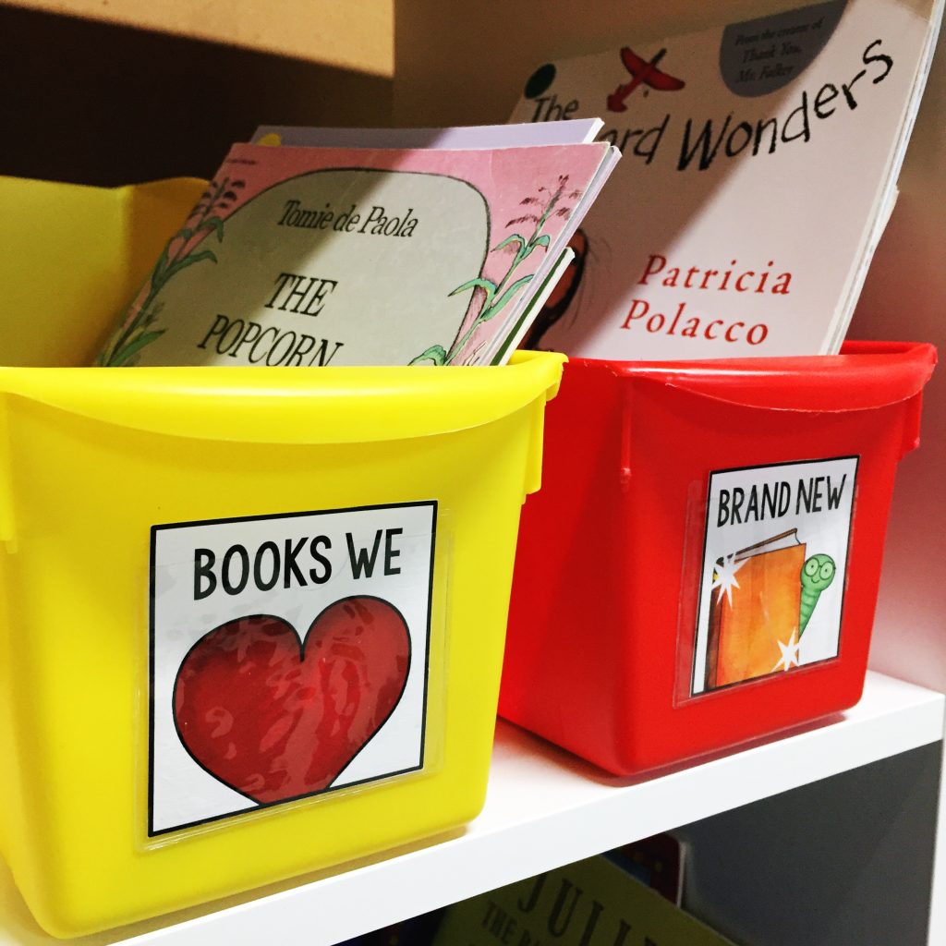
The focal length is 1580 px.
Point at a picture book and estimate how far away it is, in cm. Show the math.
Pixel: (361, 255)
Opposite edges: (127, 309), (592, 199)
Apparent size = √((592 - 127)² + (309 - 199)²) = 478 px
Actual size ≈ 22.3 cm
Distance from the camera = focal length × actual size / apparent size = 1580 × 22.3 / 478 = 73.7 cm
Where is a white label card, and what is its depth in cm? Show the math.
Pixel: (286, 657)
Opposite edges: (151, 835), (406, 503)
Apparent size = √((406 - 151)² + (835 - 503)²) = 419 px
Actual size ≈ 15.1 cm
Distance from the camera = focal length × actual size / apparent size = 1580 × 15.1 / 419 = 56.9 cm
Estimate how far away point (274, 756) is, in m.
0.57
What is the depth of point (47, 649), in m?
0.53
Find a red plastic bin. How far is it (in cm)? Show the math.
Pixel: (704, 551)
Opposite edges: (552, 740), (874, 343)
Apparent size = √((874 - 552)² + (740 - 343)²) = 511 px
Actual size ≈ 21.5 cm
Distance from the camera = focal length × actual size / apparent size = 1580 × 21.5 / 511 = 66.5 cm
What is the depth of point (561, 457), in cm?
65.7
